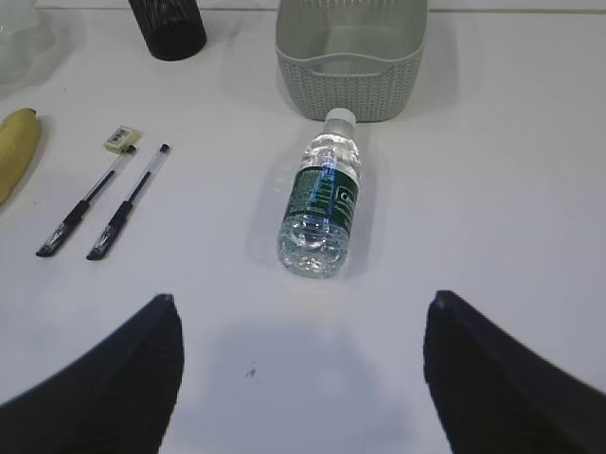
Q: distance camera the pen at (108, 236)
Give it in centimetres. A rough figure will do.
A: I'd say 45 cm.
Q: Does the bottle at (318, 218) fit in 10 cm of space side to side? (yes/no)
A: yes
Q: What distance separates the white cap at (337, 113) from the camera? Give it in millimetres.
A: Close to 469 mm.
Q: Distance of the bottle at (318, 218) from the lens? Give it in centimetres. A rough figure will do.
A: The bottle at (318, 218) sits about 38 cm away.
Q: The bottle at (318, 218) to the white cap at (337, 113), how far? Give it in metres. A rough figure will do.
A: About 0.14 m, straight-line.
